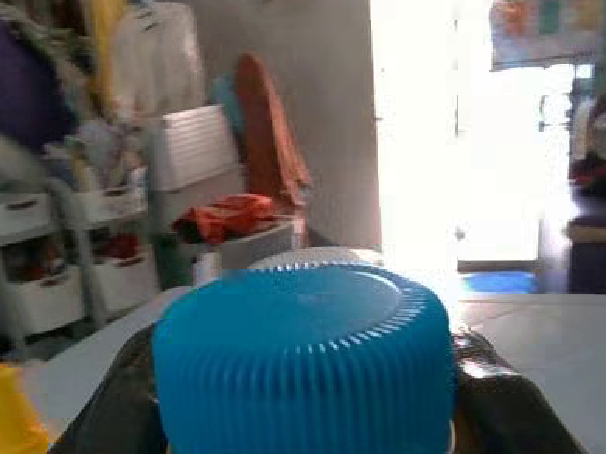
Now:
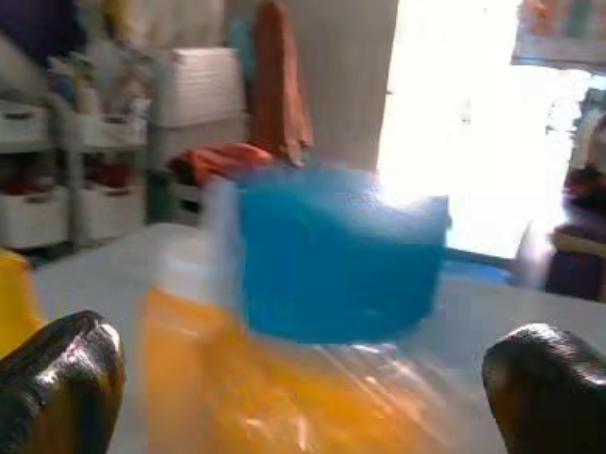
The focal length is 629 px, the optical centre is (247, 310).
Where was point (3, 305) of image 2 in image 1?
[2, 422]
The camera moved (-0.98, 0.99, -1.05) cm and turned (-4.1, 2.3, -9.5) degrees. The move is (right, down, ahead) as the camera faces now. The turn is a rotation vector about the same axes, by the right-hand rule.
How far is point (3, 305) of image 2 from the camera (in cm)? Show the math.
Same point in image 1: (2, 422)
Lens distortion: small
Corrected for the turn = (2, 422) rotated by (4.1, -2.3, 9.5) degrees = (-37, 334)
Disparity in x = -37 - 3 = -40 px
Pixels from centre = -37 - 247 = -284 px
Depth = (focal length * move right - pixels from centre * move ahead) / disparity = (629 * (-0.98) - (-284) * (-1.05)) / (-40) = (-616.42 - 298.2) / (-40) = -914.62 / (-40) = 22.9 cm
